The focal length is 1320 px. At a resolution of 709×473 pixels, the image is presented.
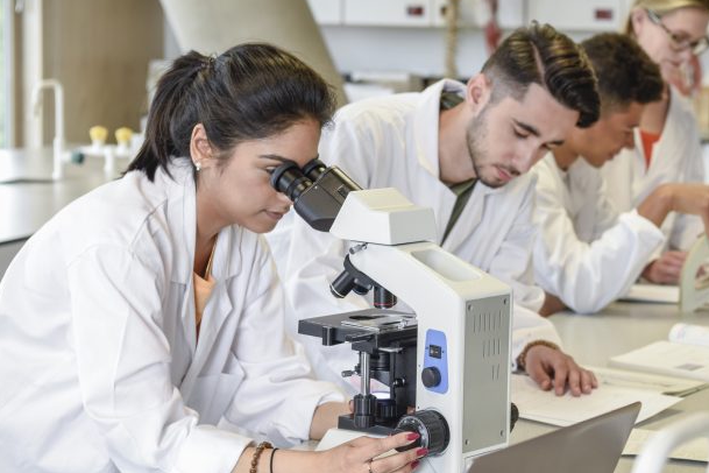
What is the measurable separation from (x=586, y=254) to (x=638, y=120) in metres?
0.42

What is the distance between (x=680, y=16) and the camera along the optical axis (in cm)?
402

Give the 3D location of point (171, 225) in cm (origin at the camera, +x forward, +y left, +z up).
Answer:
(188, 26, 2)

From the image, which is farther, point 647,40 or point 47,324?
point 647,40

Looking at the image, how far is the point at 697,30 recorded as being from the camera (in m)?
4.07

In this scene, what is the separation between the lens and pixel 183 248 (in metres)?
1.89

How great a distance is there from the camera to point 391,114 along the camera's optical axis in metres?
2.68

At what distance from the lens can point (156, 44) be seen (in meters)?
8.22

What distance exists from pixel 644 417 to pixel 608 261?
1.00m

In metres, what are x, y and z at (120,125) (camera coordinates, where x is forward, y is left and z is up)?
(7.91, 1.39, 0.66)

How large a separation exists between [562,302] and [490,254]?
0.41 m

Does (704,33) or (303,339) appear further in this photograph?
(704,33)

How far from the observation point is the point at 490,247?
112 inches

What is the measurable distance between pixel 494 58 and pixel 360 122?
29cm

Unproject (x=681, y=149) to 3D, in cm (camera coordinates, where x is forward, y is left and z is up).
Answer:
(405, -101, 27)

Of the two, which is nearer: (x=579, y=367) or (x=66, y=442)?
(x=66, y=442)

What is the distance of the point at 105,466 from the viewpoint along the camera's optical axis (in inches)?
74.2

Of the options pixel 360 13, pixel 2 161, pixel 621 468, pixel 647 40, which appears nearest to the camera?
pixel 621 468

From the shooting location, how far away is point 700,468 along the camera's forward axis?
6.21 ft

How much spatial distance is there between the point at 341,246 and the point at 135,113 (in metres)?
5.82

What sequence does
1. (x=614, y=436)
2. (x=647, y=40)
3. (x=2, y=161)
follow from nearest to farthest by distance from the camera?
(x=614, y=436), (x=647, y=40), (x=2, y=161)

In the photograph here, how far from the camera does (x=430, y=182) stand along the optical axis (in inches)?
105

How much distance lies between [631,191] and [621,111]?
691 mm
